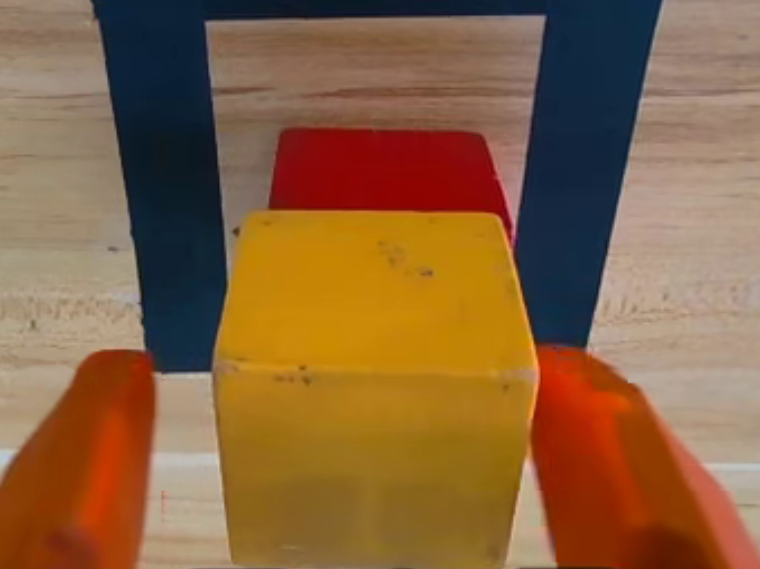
width across the yellow cube at (377, 372) (cm): 4.2
the yellow cube at (377, 372) depth (from camera) (cm): 11.5
